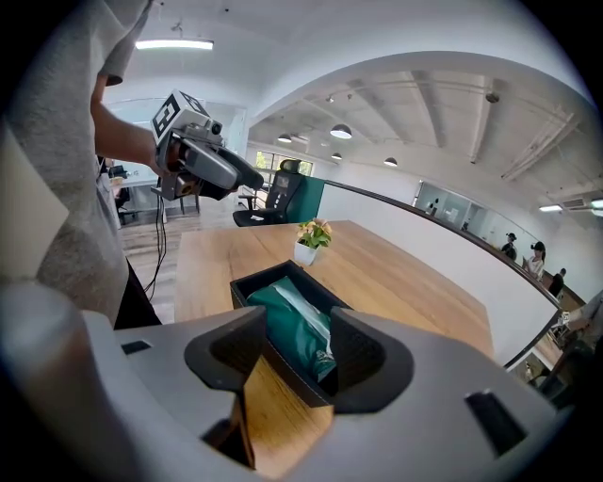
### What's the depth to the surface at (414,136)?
3.447 m

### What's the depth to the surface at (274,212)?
1.521 m

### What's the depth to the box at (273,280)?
0.259 m

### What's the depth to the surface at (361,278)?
0.436 m

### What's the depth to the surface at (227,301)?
0.267 m

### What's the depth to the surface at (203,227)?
2.071 m

